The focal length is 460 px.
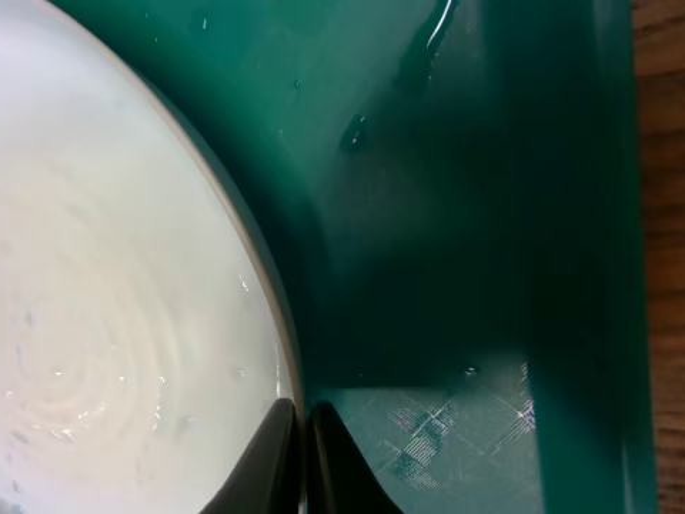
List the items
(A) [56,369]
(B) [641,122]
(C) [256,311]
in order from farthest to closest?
(A) [56,369] > (C) [256,311] > (B) [641,122]

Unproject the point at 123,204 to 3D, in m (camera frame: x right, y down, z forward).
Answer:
(-0.052, -0.012, 0.104)

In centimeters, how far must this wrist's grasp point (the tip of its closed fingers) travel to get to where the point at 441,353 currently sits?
3.3

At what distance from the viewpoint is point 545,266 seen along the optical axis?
87 mm

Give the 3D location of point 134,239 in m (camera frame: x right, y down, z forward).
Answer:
(-0.050, -0.004, 0.107)

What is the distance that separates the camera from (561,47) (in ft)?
0.254

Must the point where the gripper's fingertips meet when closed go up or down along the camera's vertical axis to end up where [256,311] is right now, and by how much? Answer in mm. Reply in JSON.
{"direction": "up", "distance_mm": 22}

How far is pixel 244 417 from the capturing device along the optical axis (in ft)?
0.371

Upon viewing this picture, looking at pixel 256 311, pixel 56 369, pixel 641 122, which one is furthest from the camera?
pixel 56 369

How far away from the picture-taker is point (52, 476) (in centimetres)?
14.0

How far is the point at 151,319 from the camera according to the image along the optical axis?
11.2cm

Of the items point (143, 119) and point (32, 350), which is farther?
point (32, 350)

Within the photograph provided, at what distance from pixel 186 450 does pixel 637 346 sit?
107 millimetres

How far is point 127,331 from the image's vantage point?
0.115 m

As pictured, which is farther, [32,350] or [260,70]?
[32,350]

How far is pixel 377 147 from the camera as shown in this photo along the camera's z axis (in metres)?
0.089

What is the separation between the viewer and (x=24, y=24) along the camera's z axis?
99mm

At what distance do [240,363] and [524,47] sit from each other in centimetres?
8.6

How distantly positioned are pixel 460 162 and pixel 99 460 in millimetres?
131

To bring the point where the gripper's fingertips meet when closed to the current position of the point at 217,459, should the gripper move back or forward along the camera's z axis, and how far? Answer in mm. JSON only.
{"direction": "forward", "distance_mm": 25}

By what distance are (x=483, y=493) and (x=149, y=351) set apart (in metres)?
0.085

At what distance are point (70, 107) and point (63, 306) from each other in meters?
0.052

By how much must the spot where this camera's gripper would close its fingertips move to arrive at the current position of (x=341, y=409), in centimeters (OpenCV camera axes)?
(0.8, 0.1, 1.3)

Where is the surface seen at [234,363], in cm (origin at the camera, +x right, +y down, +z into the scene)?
(-2.6, 2.5, 10.9)

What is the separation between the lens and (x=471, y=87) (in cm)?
8.2

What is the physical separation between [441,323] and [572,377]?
0.026 meters
